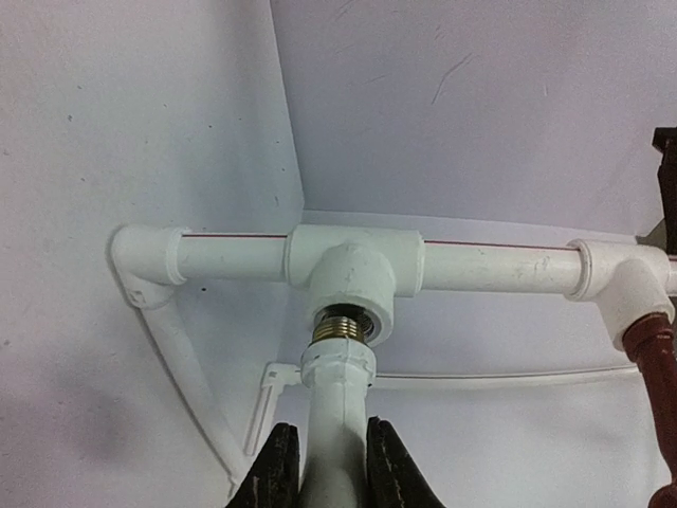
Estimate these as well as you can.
Tell me how far into the scene pixel (361, 110) sits, measured from the camera. Report lengths in inches. Reply in plain English. -> Along the camera's viewing axis, pixel (361, 110) is 23.9 inches out.
How much distance separates the camera from pixel (469, 400)? Report lengths in inches. Reply in plain English. -> Pixel (469, 400) sits 24.1 inches from the camera.
What's the z-distance of pixel (445, 488) from the camera? Report lengths in inches. Reply in plain English. -> From the lens, pixel (445, 488) is about 20.8 inches away.
What's the distance from my viewpoint to pixel (86, 363)? Report lengths in inches. Reply in plain English. -> From the viewpoint of this photo, pixel (86, 363) is 6.6 inches away.
Work out which of pixel (220, 223) and pixel (440, 62) is closer to the camera. Reply in plain English. -> Looking at pixel (220, 223) and pixel (440, 62), what sits nearer the lens is pixel (220, 223).
how far apart pixel (86, 363) and pixel (469, 400)
Report lengths in inches. Reply in plain English. -> distance from pixel (86, 363) to pixel (469, 400) is roughly 24.9 inches
the camera and pixel (235, 415) less than 40 inches apart? Answer yes or no. -> yes
